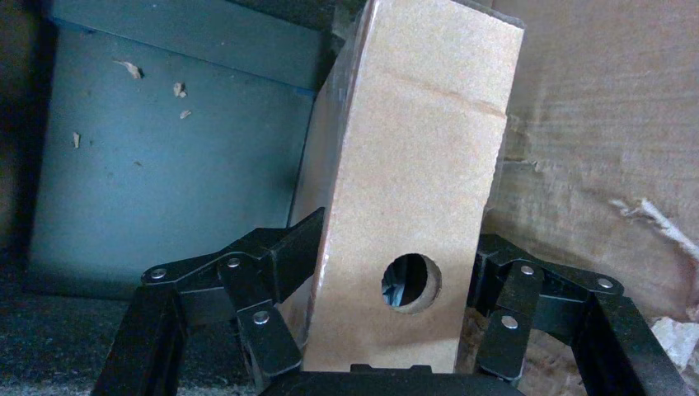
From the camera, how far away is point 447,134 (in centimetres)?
12.0

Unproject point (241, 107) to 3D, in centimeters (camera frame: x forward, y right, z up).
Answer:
(26.0, -8.0, 6.8)

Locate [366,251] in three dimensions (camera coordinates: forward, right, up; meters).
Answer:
(0.117, 0.005, -0.016)

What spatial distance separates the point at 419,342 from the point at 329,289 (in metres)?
0.037

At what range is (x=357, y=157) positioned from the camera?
0.115m

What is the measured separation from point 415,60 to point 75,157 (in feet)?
0.804

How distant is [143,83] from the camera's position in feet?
0.797

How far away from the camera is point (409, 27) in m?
0.115

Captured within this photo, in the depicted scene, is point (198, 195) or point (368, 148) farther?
point (198, 195)

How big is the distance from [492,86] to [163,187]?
8.98 inches

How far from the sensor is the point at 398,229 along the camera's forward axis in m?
0.119

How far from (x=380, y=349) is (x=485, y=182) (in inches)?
2.64

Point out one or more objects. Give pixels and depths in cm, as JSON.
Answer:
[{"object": "cardboard box", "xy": [412, 205], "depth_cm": 11.9}]

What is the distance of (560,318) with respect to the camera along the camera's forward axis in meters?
0.107

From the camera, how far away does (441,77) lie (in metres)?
0.119

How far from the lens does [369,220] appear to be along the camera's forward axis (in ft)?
0.383

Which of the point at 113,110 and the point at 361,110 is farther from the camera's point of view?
the point at 113,110

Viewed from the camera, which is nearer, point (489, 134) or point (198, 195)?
point (489, 134)
